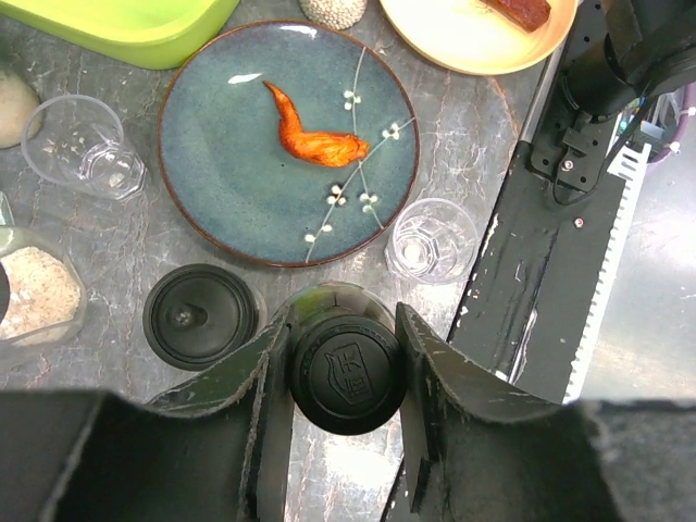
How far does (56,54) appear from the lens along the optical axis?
358 millimetres

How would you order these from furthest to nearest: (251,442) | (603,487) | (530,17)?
1. (530,17)
2. (251,442)
3. (603,487)

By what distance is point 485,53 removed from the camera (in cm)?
40.5

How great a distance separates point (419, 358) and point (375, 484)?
29.6cm

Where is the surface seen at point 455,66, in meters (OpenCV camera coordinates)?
(0.090, -0.174, 0.379)

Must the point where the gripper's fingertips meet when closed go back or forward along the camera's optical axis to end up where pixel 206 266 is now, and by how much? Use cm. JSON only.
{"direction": "forward", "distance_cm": 9.9}

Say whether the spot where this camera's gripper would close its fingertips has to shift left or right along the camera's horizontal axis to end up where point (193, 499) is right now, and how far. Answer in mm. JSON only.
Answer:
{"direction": "left", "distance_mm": 19}

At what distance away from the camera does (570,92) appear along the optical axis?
0.400m

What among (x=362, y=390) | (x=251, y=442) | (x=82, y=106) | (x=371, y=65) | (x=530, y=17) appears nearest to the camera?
(x=251, y=442)

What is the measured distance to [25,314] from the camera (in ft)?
0.872

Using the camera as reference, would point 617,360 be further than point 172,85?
Yes

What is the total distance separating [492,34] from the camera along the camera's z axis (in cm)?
41.1

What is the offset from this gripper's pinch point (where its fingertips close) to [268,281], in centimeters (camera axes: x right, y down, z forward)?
(-7.0, -0.4, 20.7)

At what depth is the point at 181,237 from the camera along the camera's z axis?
352 millimetres

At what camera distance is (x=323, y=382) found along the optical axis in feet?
0.358

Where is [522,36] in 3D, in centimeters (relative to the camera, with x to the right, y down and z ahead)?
(16.5, -22.1, 41.4)

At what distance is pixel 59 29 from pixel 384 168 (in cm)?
26.4

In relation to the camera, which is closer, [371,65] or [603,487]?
[603,487]

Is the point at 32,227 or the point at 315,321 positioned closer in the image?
the point at 315,321

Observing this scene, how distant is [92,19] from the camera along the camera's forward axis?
36.4cm

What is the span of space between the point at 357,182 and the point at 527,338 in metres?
0.204

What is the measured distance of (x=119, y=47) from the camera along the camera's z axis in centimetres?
30.4

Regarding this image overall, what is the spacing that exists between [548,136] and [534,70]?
0.241ft

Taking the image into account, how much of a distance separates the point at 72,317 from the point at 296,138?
0.220 m

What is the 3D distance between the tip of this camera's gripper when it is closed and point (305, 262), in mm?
191

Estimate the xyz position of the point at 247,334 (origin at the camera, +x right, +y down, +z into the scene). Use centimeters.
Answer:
(-6.2, 4.2, 24.6)

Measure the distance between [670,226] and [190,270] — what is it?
17.25 inches
